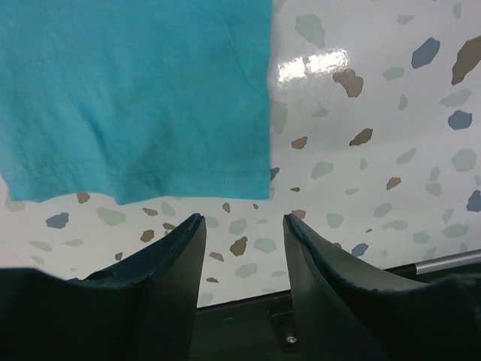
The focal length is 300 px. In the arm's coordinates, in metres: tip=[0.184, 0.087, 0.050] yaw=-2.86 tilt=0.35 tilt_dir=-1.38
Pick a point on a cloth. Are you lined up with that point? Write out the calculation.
Cloth: at (134, 101)
Going straight down, the gripper lands at: (242, 177)
Offset right in the picture ~ -0.057 m
Offset up in the picture ~ 0.050 m
Picture right, in the arm's axes = (cos(yaw), sin(yaw)) = (cos(-2.86), sin(-2.86)) = (-0.961, -0.278)
Picture up, in the arm's axes = (-sin(yaw), cos(yaw)) = (0.278, -0.961)
Move = offset right * picture right + offset up * picture up = -0.057 * (-0.961, -0.278) + 0.050 * (0.278, -0.961) = (0.069, -0.032) m
Goal = tip + move = (0.184, 0.087) + (0.069, -0.032) = (0.253, 0.055) m
Distance to move = sqrt(0.069**2 + (-0.032)**2) = 0.076 m
Lined up (within 0.02 m)? 0.076 >= 0.02, so no
